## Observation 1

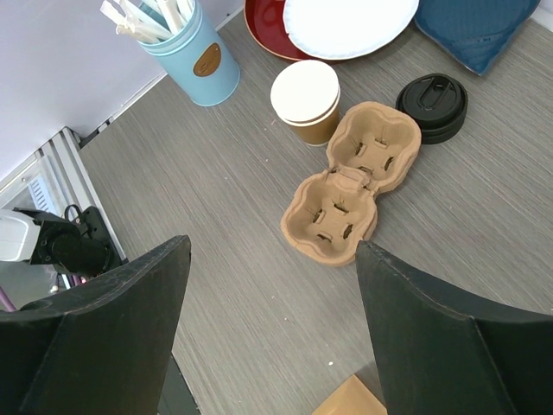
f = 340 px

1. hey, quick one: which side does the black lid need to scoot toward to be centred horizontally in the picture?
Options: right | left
left
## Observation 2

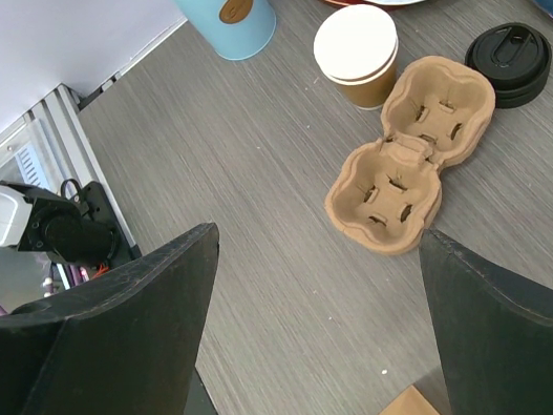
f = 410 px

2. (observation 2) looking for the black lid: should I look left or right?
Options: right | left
right
